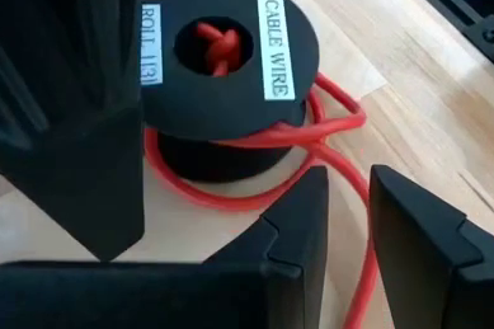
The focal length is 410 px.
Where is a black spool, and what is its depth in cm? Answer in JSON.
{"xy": [211, 50], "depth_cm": 13.6}
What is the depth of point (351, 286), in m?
0.135
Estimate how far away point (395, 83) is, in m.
0.182
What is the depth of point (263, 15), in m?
0.140
